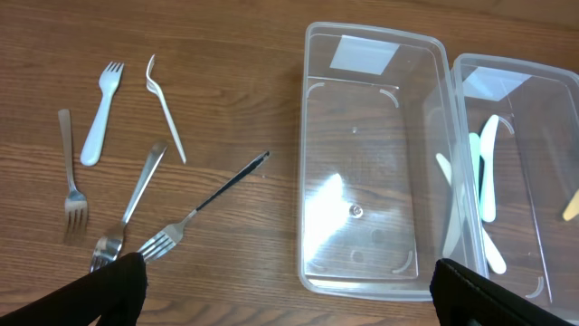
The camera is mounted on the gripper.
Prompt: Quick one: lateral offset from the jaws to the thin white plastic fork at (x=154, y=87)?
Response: left: 19.1cm

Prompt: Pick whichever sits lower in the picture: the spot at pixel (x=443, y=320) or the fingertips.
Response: the spot at pixel (x=443, y=320)

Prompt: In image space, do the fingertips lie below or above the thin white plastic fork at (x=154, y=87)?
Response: below

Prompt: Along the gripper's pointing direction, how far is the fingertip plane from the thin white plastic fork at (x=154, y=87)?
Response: ~34.4cm

